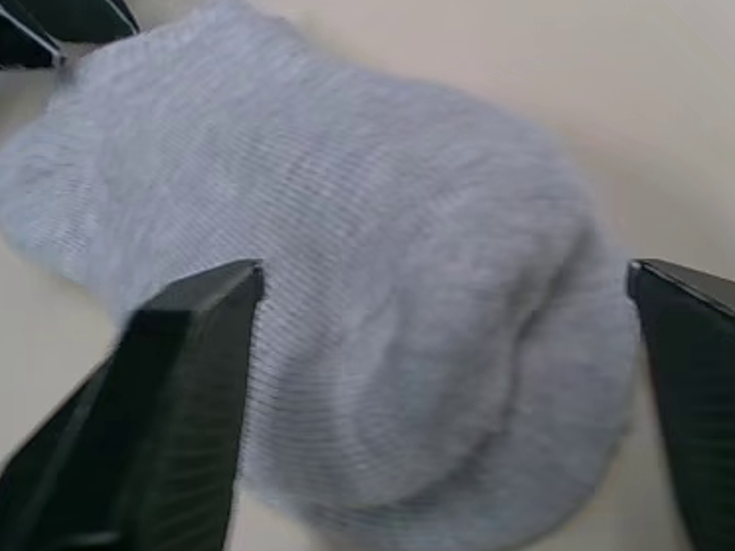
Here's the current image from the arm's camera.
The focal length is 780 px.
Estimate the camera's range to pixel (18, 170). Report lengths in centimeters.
20.7cm.
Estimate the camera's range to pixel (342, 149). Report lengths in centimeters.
13.0cm.
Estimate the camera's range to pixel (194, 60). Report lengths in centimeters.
18.5cm.
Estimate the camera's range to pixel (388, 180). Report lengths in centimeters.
12.0cm.
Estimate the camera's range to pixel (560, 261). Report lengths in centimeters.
10.9cm.
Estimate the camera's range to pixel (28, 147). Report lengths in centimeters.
21.0cm.
